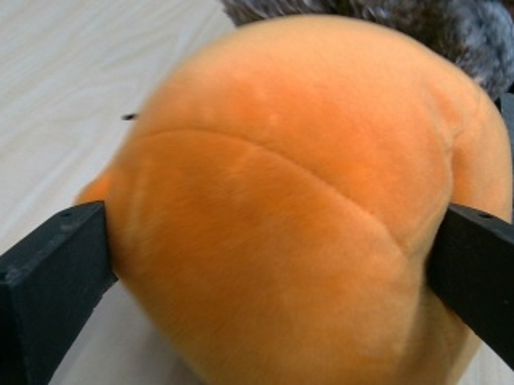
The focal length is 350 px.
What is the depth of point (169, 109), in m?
0.083
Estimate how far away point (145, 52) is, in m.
0.246
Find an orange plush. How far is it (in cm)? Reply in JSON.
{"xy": [281, 209], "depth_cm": 7.5}
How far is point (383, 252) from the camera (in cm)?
7.6
